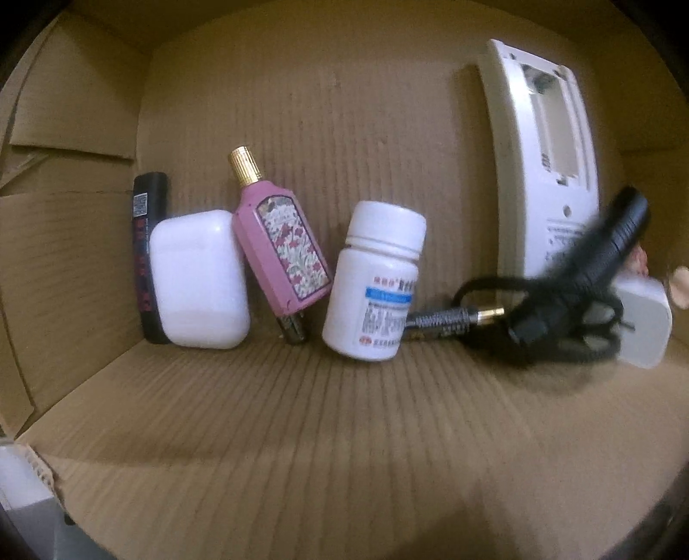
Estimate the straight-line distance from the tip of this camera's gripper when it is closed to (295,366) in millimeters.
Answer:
53

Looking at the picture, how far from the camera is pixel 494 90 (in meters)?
0.06

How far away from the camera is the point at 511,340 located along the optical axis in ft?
0.22

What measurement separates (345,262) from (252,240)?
0.092 ft

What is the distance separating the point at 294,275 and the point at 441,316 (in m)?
0.05

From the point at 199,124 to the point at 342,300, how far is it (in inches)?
3.54

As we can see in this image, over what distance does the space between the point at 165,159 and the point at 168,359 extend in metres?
0.08

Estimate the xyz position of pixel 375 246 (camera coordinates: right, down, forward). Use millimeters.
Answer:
(9, -12, 69)

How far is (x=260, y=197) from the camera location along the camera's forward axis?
2.92 inches

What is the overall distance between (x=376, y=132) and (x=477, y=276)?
0.198 ft

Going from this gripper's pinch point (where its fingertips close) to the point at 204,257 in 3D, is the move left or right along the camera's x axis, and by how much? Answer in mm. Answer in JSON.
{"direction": "left", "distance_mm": 44}

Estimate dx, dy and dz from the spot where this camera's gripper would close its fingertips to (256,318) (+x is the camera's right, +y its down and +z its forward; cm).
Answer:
(-3.2, -2.5, -3.4)

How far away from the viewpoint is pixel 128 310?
0.10 m

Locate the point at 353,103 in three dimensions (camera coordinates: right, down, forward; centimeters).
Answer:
(0.4, -6.5, 7.4)

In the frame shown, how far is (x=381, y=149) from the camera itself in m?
0.08

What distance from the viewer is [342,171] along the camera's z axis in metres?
0.08

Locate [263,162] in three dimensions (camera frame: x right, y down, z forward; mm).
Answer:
(-27, -46, 82)

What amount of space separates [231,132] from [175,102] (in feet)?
0.13

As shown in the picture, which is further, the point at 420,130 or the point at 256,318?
the point at 256,318

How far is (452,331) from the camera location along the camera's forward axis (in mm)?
83

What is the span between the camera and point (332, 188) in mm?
82

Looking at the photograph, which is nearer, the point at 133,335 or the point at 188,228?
the point at 188,228

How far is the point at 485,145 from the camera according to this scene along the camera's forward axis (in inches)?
2.91

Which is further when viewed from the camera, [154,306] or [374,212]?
[154,306]
